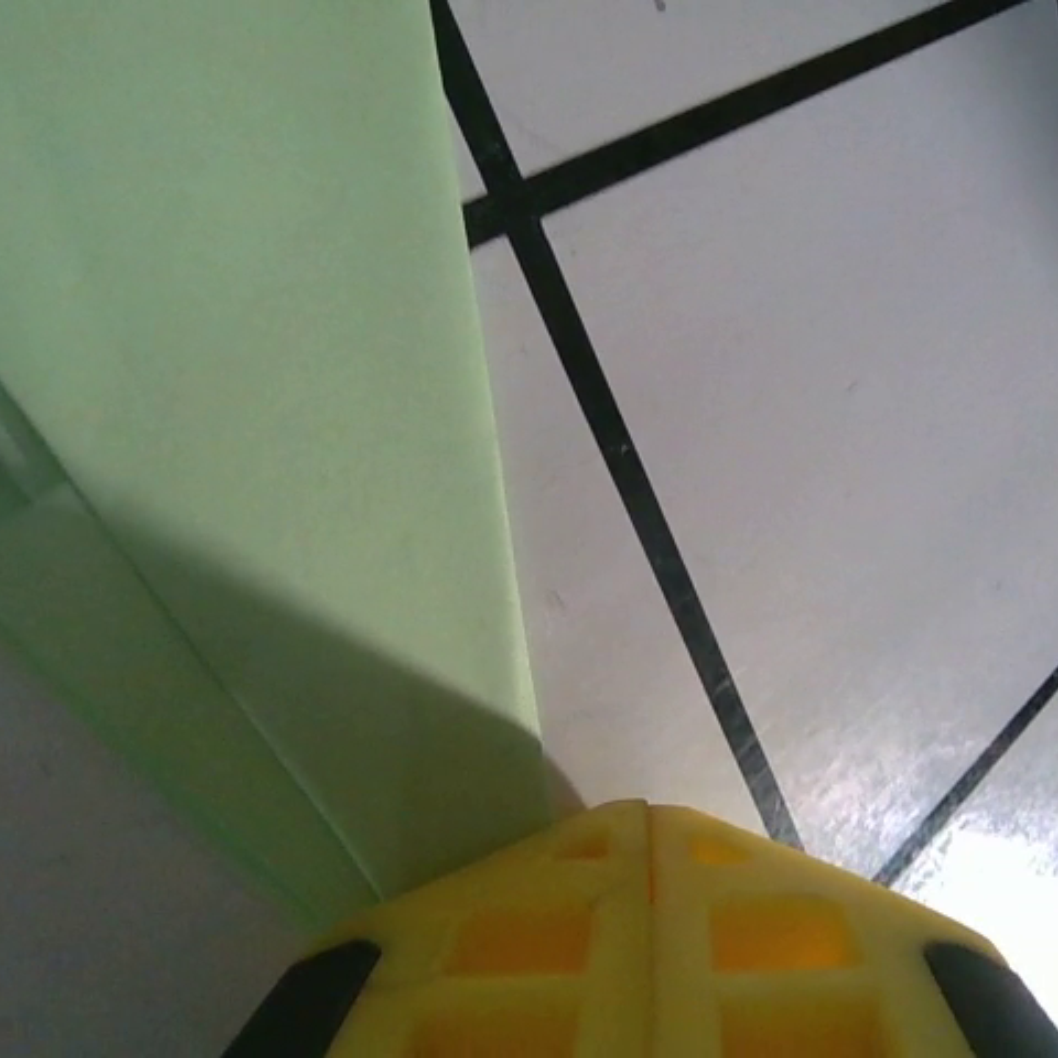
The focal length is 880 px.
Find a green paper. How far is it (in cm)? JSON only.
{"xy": [197, 254], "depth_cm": 6.3}
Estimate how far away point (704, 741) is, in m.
0.100
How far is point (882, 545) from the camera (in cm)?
11.5
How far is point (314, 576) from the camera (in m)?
0.070
